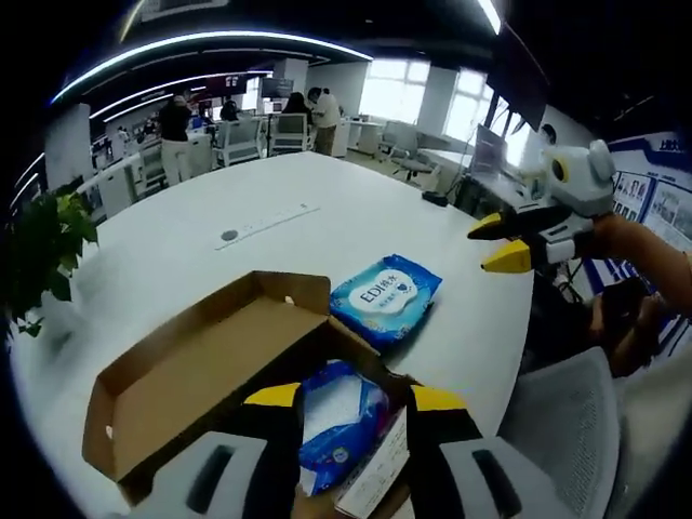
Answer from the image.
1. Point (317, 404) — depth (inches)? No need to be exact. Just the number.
7
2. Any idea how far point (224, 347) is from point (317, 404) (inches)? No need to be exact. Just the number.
5
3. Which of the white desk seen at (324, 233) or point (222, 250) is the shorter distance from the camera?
point (222, 250)
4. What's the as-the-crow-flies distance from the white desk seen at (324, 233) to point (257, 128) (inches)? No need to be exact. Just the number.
94
